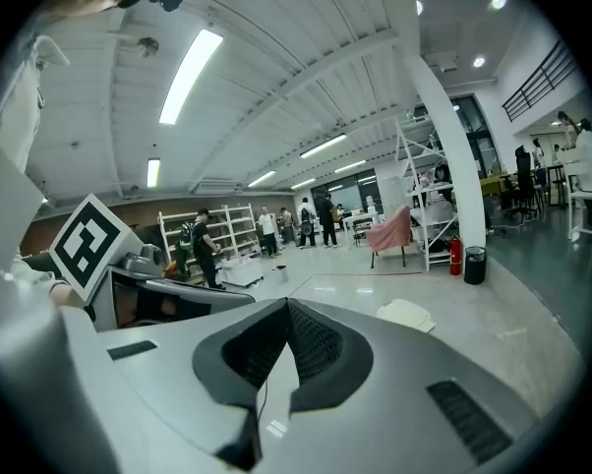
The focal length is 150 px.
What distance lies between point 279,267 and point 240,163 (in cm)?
299.4

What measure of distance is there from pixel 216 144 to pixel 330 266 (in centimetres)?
325.9

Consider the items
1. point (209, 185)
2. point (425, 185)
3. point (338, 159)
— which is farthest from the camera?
point (338, 159)

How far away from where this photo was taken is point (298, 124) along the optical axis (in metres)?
2.506

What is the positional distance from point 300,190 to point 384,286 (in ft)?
14.370

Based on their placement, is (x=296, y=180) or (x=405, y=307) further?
(x=296, y=180)

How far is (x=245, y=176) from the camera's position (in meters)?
4.535

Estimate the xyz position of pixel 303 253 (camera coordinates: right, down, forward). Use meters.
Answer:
(0.208, 0.458, 4.175)

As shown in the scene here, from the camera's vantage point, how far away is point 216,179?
4054 mm

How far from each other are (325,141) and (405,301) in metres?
3.241

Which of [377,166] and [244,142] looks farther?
[377,166]

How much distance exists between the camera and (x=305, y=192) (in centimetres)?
520.0

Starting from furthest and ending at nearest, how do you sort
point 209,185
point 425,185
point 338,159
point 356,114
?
point 338,159
point 209,185
point 356,114
point 425,185

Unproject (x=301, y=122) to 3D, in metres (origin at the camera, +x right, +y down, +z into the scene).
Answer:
(0.123, -2.232, 2.453)

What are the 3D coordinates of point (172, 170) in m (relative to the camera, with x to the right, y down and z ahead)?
(-2.918, -1.549, 2.695)

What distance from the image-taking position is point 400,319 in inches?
25.20

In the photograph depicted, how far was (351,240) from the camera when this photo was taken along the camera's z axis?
399.8 cm

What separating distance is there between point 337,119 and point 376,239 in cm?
253.3

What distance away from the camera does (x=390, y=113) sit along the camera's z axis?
7.122ft

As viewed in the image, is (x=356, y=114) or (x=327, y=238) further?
(x=327, y=238)

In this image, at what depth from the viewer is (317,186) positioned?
5.092 meters

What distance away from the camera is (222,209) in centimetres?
436.9

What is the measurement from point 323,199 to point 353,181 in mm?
1978
